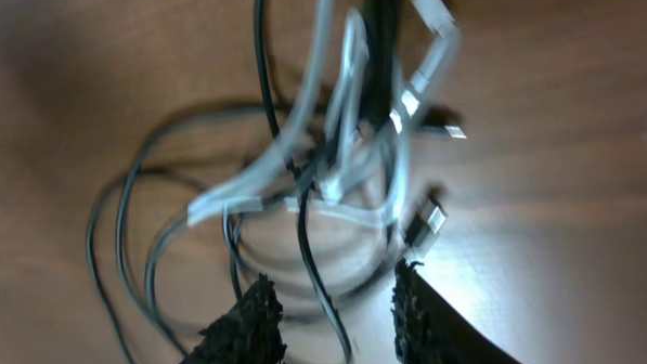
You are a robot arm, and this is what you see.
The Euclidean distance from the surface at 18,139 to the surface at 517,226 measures 35.1 cm.
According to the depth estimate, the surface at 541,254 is 18.3 cm from the camera.
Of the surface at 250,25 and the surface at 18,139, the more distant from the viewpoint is the surface at 18,139.
